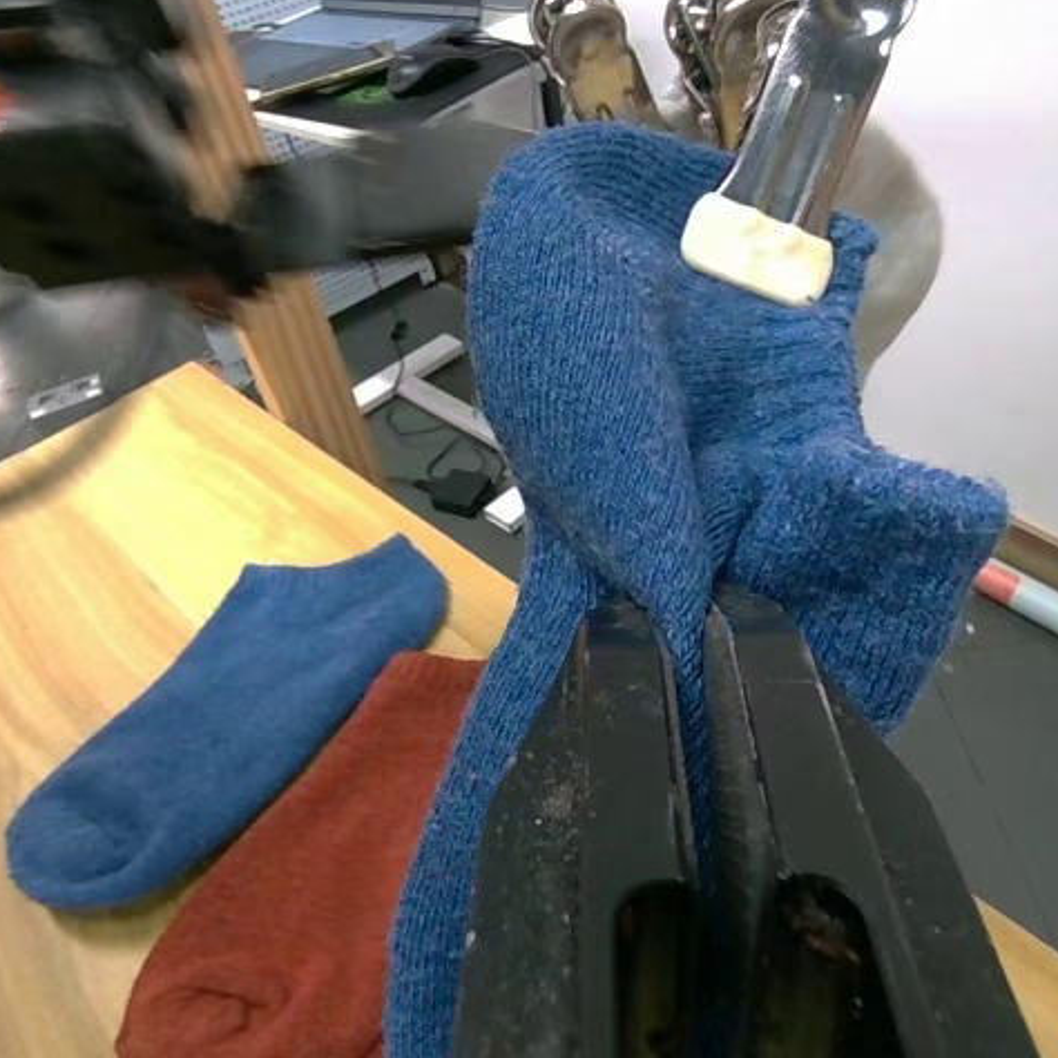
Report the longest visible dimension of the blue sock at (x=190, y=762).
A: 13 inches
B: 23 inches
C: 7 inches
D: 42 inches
C
